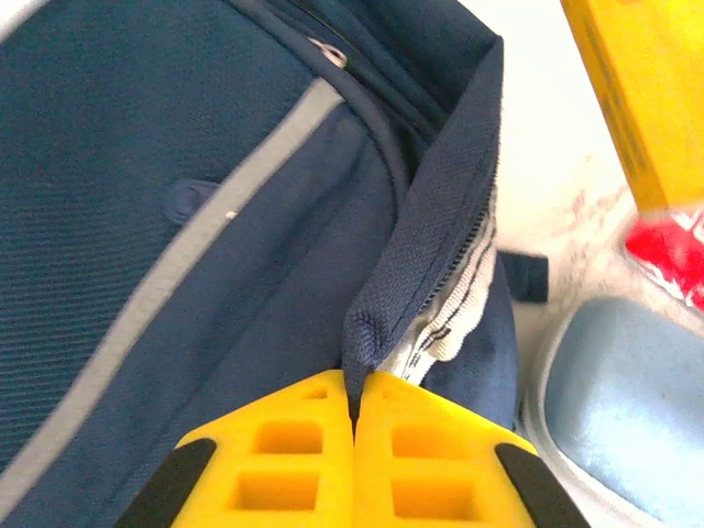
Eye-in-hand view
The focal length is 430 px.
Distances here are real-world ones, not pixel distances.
Q1. distance the point at (314, 172) and the point at (48, 386)
Reply in plain English.
A1. 0.127m or so.

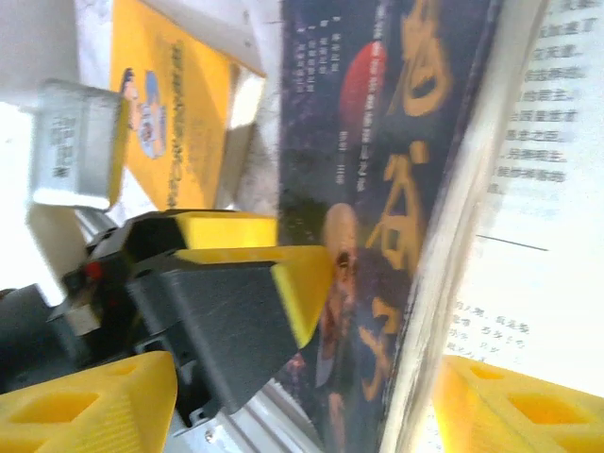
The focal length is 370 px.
Q2. distance the point at (581, 341) and the point at (583, 162)
Reply in plain English.
A2. 0.055m or so.

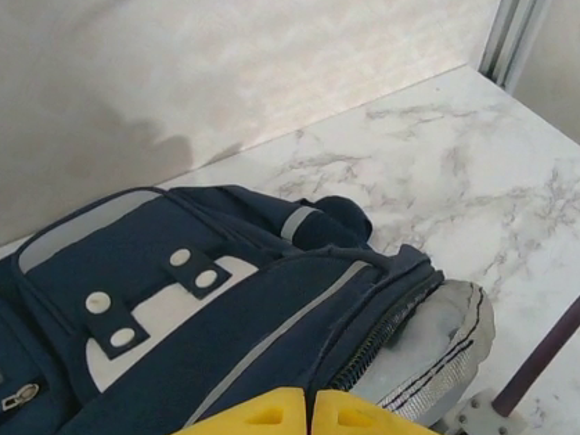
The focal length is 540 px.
Q3. distance the point at (172, 176) and the point at (128, 154)
Reply in plain English.
A3. 0.056m or so.

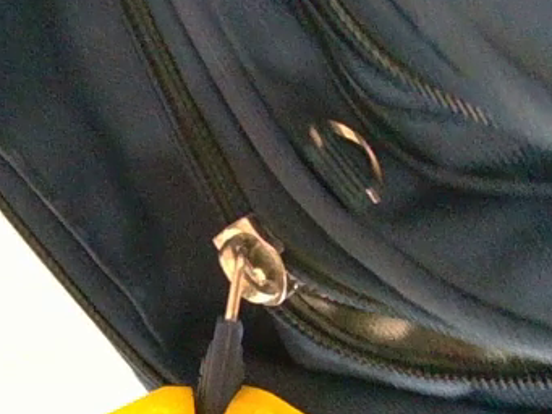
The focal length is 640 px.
Q4. distance the point at (136, 405) and the point at (46, 371)
Reply in plain English.
A4. 0.096m or so.

